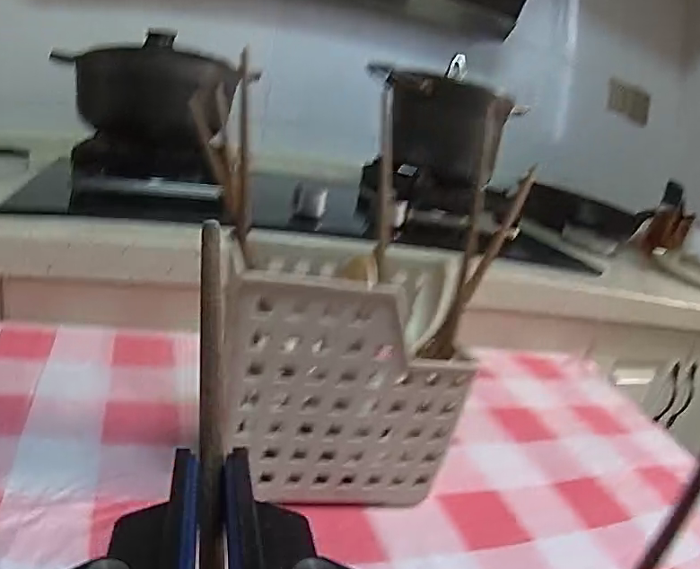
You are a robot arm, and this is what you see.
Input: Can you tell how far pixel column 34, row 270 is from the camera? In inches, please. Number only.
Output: 17.4
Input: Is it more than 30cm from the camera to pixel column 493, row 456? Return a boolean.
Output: true
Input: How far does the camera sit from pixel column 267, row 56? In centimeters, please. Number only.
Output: 102.2
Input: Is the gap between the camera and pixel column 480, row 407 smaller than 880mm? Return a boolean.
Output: true
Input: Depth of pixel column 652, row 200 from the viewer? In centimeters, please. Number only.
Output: 149.2
